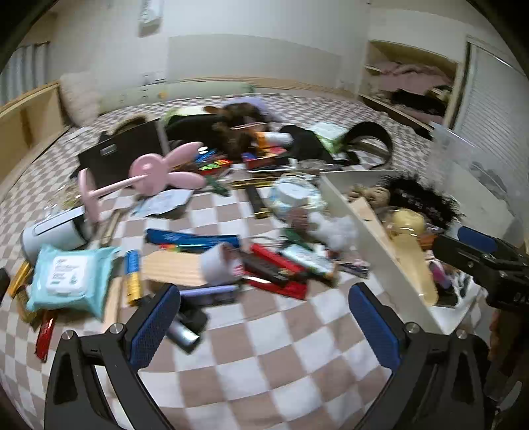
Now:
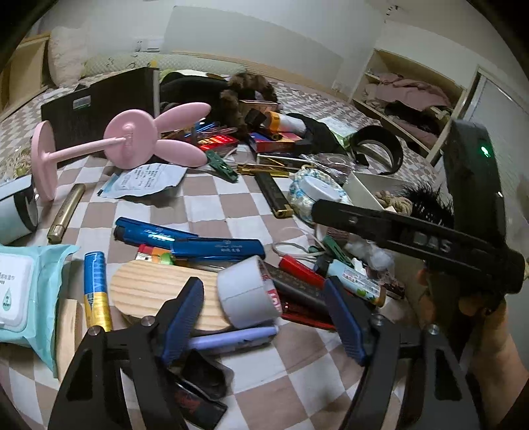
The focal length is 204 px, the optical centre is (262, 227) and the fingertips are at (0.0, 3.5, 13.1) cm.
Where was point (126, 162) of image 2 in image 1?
[149, 191]
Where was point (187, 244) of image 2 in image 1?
[189, 240]
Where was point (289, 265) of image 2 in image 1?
[255, 250]
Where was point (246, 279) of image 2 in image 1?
[212, 255]
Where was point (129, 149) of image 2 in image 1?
[149, 182]
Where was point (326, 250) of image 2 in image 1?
[288, 238]
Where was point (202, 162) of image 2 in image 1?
[203, 184]
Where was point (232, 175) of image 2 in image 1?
[225, 191]
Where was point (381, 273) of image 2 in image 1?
[340, 253]
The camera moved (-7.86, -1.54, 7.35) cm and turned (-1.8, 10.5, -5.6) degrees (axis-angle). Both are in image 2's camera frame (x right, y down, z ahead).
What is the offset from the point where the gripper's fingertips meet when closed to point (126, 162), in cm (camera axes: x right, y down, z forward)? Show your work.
In image 1: (149, 191)
Lens distortion: too large to triangulate
Depth by eye ~ 19.5 cm
Right of the camera ~ -16.3 cm
Down from the camera ~ -7.7 cm
Offset = (right, down, depth) - fingertips = (-16.3, -7.7, 19.5) - (0.0, 3.5, 13.1) = (-16.3, -11.2, 6.4) cm
Would closing now pinch that exact spot? no
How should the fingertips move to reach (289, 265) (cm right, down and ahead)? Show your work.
In image 1: (255, 250)
Lens distortion: small
Without the rotation = (255, 250) rotated by (1.8, -10.5, 5.6) degrees = (215, 241)
Parallax in x = 215 - 289 = -74 px
Pixels from centre = 215 - 262 = -47 px
Depth = (focal length * move right - pixels from centre * move ahead) / parallax = (204 * (-7.86) - (-47) * 7.35) / (-74) = (-1603.44 - (-345.45)) / (-74) = -1257.99 / (-74) = 17.0 cm
Right of the camera = (x - centre x) * depth / focal length = (289 - 262) * 17.0 / 204 = 2.2 cm
Down from the camera = (y - centre y) * depth / focal length = (265 - 227) * 17.0 / 204 = 3.2 cm
Offset = (right, down, depth) - fingertips = (2.2, 3.2, 17.0) - (0.0, 3.5, 13.1) = (2.2, -0.3, 3.9) cm
Would closing now pinch that exact spot? no
